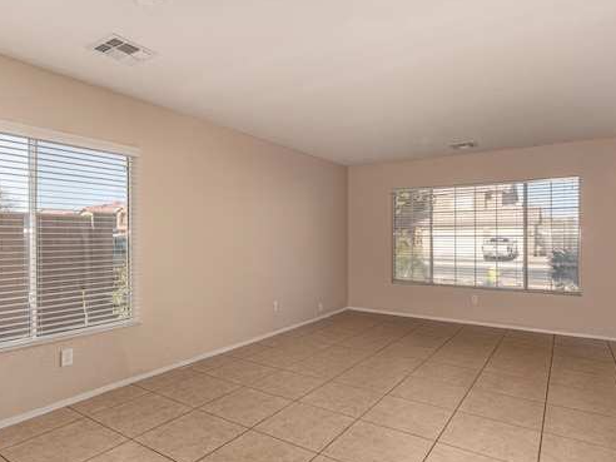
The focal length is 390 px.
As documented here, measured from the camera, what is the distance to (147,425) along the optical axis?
2717 millimetres

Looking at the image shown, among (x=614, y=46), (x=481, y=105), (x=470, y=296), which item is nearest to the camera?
(x=614, y=46)

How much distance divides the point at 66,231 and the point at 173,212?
39.9 inches

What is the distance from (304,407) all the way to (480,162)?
14.8ft

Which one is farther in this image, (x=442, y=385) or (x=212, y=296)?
(x=212, y=296)

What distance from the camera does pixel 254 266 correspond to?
16.2 feet

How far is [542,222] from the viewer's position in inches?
216

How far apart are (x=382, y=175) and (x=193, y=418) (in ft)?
16.4

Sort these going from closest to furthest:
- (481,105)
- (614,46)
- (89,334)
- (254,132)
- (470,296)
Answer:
(614,46) < (89,334) < (481,105) < (254,132) < (470,296)

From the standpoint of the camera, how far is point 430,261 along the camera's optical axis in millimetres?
6346

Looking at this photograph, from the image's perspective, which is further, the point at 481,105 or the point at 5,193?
the point at 481,105

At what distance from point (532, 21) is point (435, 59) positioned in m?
0.63

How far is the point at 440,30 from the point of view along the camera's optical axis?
2.42 m

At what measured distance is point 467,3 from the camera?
7.03 feet

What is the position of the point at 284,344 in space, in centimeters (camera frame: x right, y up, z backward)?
(-29, -140, -476)

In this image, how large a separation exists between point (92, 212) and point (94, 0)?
5.76 ft

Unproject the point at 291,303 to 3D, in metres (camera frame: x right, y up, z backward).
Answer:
(-0.25, -1.04, -5.56)

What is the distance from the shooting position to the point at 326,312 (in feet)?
20.9

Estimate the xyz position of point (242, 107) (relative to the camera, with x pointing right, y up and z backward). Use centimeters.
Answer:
(-65, 121, -379)

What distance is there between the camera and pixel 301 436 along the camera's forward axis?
2.61m

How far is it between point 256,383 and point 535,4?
3.41 meters

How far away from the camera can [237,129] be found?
461 cm

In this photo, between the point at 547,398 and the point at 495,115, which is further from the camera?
the point at 495,115
